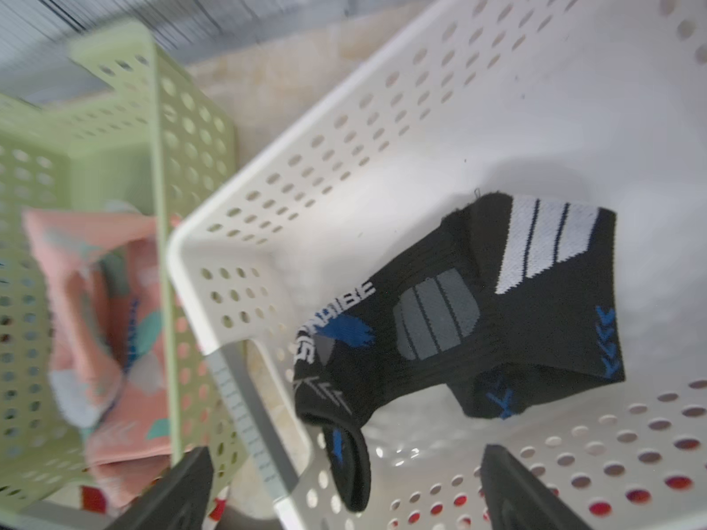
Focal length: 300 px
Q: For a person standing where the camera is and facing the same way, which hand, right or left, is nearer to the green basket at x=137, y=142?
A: left
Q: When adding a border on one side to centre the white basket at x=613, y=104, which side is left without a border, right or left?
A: left
